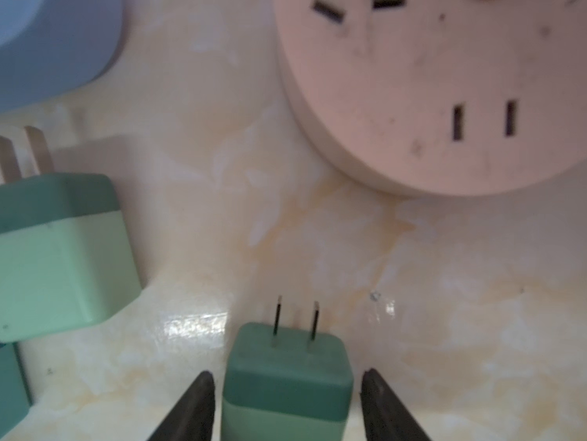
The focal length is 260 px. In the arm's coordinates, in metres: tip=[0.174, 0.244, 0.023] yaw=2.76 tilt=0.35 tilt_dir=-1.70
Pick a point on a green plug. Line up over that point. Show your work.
Green plug: at (289, 376)
Where the gripper would land: (283, 387)
Error right in the picture ≈ 0.003 m
Error up in the picture ≈ 0.012 m
Picture right, in the arm's axes = (cos(yaw), sin(yaw)) = (cos(2.76), sin(2.76)) = (-0.928, 0.372)
Picture up, in the arm's axes = (-sin(yaw), cos(yaw)) = (-0.372, -0.928)
Move = error right × picture right + error up × picture up = 0.003 × (-0.928, 0.372) + 0.012 × (-0.372, -0.928) = (-0.007, -0.010) m
New position = tip + move = (0.174, 0.244) + (-0.007, -0.010) = (0.167, 0.234) m
Distance to move = √((-0.007)² + (-0.010)²) = 0.012 m
Lined up to begin with (within 0.02 m)? 0.012 < 0.02, so yes
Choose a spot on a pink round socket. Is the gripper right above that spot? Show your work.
Pink round socket: at (446, 97)
Where the gripper would land: (283, 387)
Error right in the picture ≈ 0.042 m
Error up in the picture ≈ 0.085 m
Picture right, in the arm's axes = (cos(yaw), sin(yaw)) = (cos(2.76), sin(2.76)) = (-0.928, 0.372)
Picture up, in the arm's axes = (-sin(yaw), cos(yaw)) = (-0.372, -0.928)
Move = error right × picture right + error up × picture up = 0.042 × (-0.928, 0.372) + 0.085 × (-0.372, -0.928) = (-0.071, -0.063) m
New position = tip + move = (0.174, 0.244) + (-0.071, -0.063) = (0.103, 0.181) m
Distance to move = √((-0.071)² + (-0.063)²) = 0.095 m
Lined up (within 0.02 m)? 0.095 ≥ 0.02, so no
